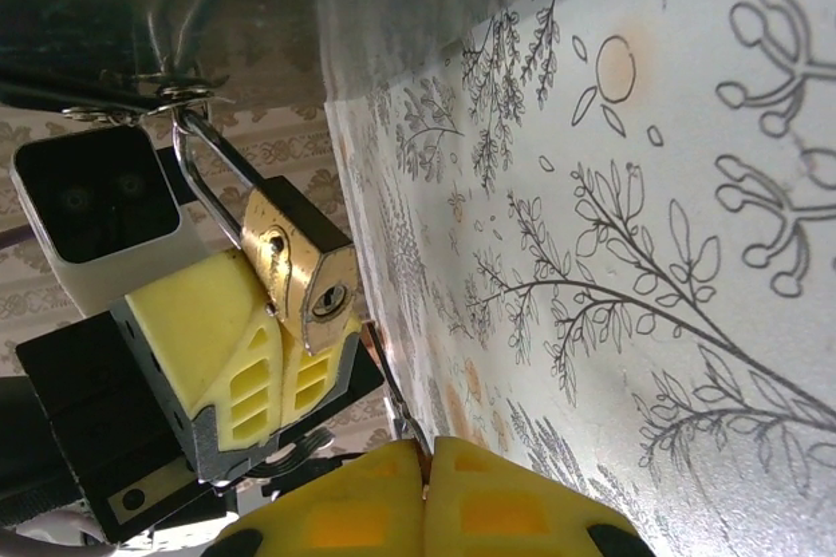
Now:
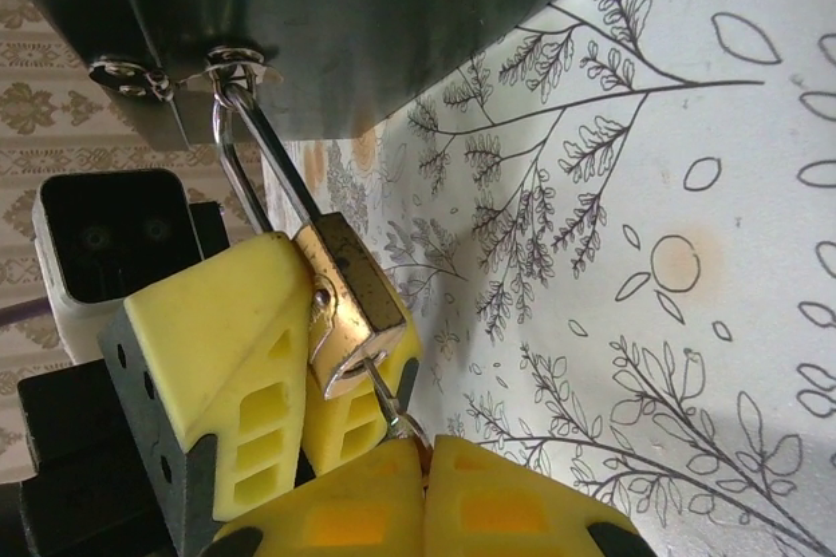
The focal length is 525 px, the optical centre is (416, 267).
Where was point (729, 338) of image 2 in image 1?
[661, 142]
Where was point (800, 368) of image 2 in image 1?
[718, 162]
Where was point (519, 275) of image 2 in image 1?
[499, 118]
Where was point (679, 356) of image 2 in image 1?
[623, 173]
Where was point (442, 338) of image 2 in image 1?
[453, 200]
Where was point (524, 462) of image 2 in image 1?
[519, 310]
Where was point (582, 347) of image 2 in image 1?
[550, 183]
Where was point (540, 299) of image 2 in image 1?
[517, 140]
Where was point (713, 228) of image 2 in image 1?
[644, 17]
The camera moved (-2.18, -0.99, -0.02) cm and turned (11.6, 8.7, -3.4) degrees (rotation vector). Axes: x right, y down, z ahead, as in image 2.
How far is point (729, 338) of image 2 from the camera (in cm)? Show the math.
Match in image 1: (661, 142)
Lens distortion: small
With the camera's turn undone = (661, 142) rotated by (-11.6, -8.7, 3.4) degrees = (568, 266)
Shift in x = 568 − 729 = -161 px
Pixels from centre = 568 − 416 = 152 px
Depth = (focal length × move right − pixels from centre × move ahead) / shift = (525 × (-2.18) − 152 × (-0.02)) / (-161) = (-1144.5 − (-3.04)) / (-161) = -1141.46 / (-161) = 7.1 cm
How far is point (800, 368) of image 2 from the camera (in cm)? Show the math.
Match in image 1: (718, 162)
Lens distortion: small
With the camera's turn undone = (718, 162) rotated by (-11.6, -8.7, 3.4) degrees = (618, 288)
Shift in x = 618 − 800 = -182 px
Pixels from centre = 618 − 416 = 202 px
Depth = (focal length × move right − pixels from centre × move ahead) / shift = (525 × (-2.18) − 202 × (-0.02)) / (-182) = (-1144.5 − (-4.04)) / (-182) = -1140.46 / (-182) = 6.3 cm
